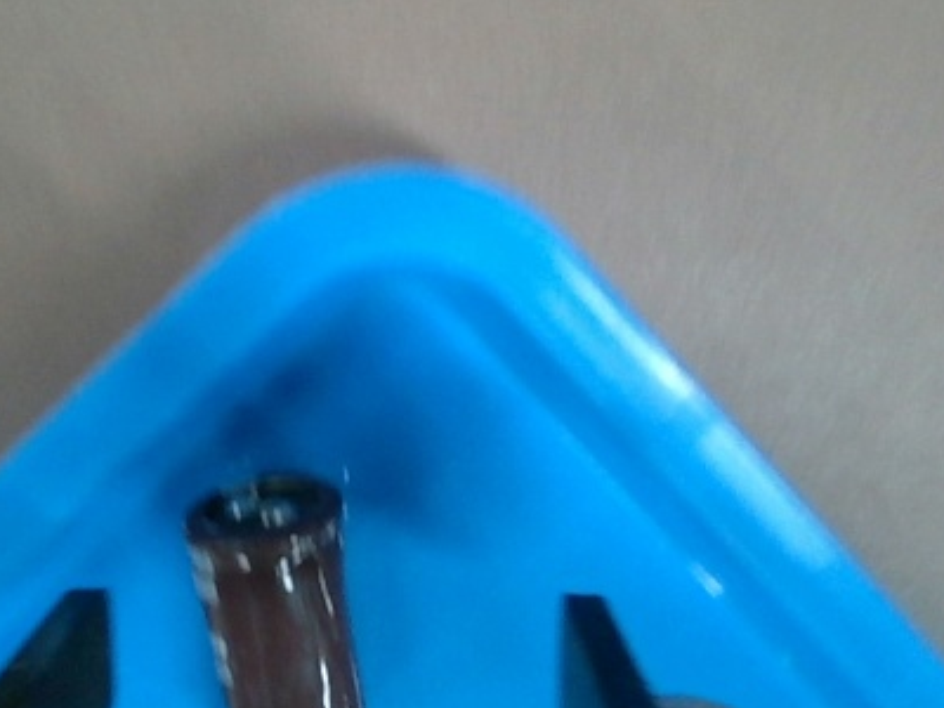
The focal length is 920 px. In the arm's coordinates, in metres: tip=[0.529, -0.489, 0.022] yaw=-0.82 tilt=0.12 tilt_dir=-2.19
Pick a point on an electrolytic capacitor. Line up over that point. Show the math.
Electrolytic capacitor: at (279, 654)
Spot straight below the gripper: (334, 655)
Error right in the image ≈ -0.009 m
Error up in the image ≈ 0.003 m
Image right, in the arm's axes = (cos(yaw), sin(yaw)) = (cos(-0.82), sin(-0.82)) = (0.682, -0.731)
Image up, in the arm's axes = (-sin(yaw), cos(yaw)) = (0.731, 0.682)
Move = error right * image right + error up * image up = -0.009 * (0.682, -0.731) + 0.003 * (0.731, 0.682) = (-0.004, 0.009) m
Target = tip + move = (0.529, -0.489) + (-0.004, 0.009) = (0.525, -0.480) m
Distance to move = sqrt((-0.004)^2 + 0.009^2) = 0.010 m
Already lined up (within 0.02 m)? 0.010 < 0.02, so yes
